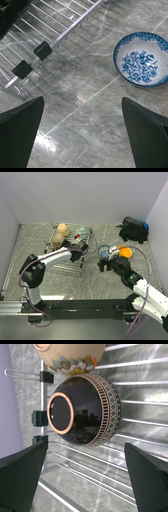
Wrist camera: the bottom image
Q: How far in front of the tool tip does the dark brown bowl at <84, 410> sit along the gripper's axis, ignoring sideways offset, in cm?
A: 4cm
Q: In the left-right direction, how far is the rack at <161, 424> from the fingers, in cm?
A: right 11cm
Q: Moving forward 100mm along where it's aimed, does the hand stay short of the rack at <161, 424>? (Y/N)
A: N
